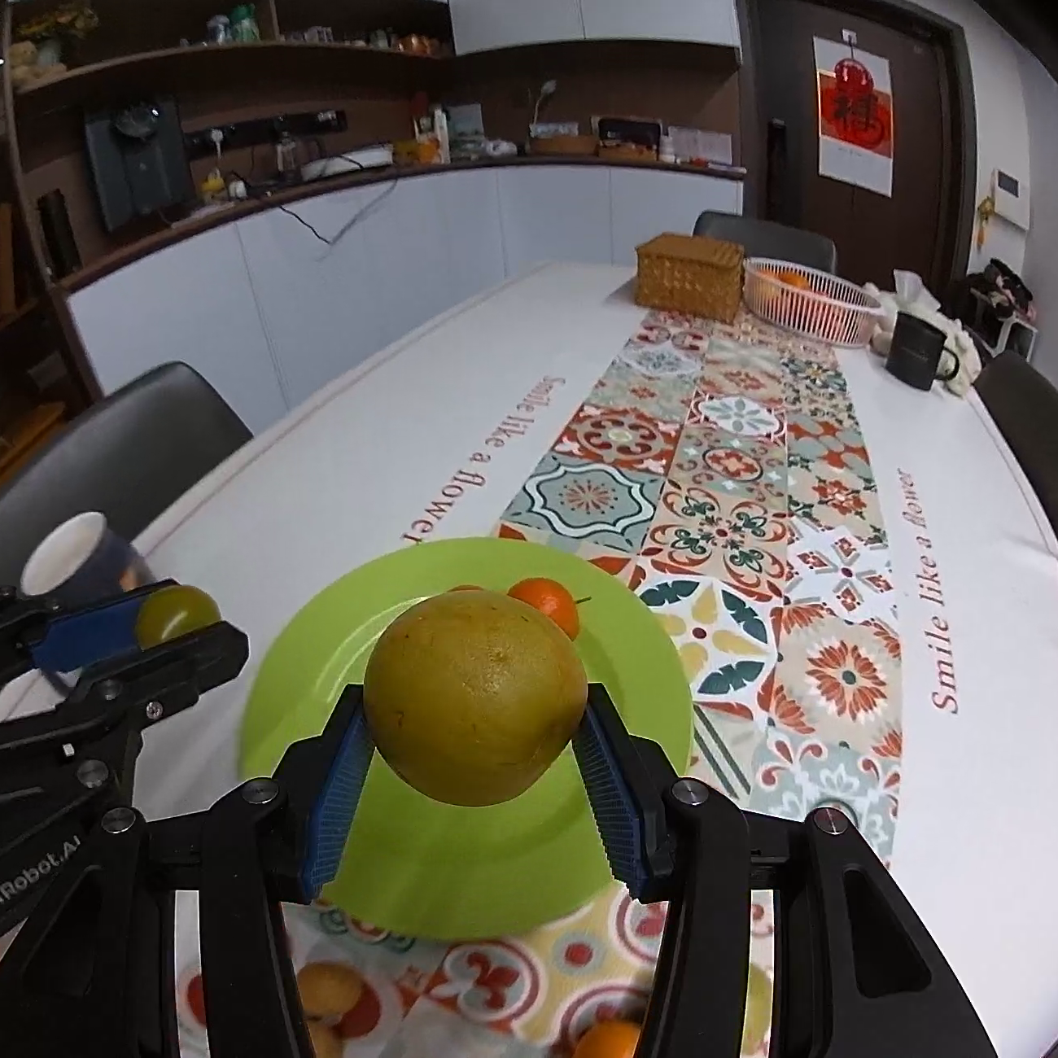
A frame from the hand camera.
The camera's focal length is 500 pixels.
Query: Picture-wise, does getting the large yellow-green fruit at [473, 688] to the lime green plate at [423, 868] require moving it down or up?
A. down
B. up
Result: A.
Query: The large yellow-green fruit at [473, 688] stays put; to reach it, must the lime green plate at [423, 868] move farther from the camera or closer to it?
A. farther
B. closer
Result: B.
Query: Is the large yellow-green fruit at [473, 688] narrow enough to fit between fingers with a 3.3 cm opening?
A. No
B. Yes
Result: A.
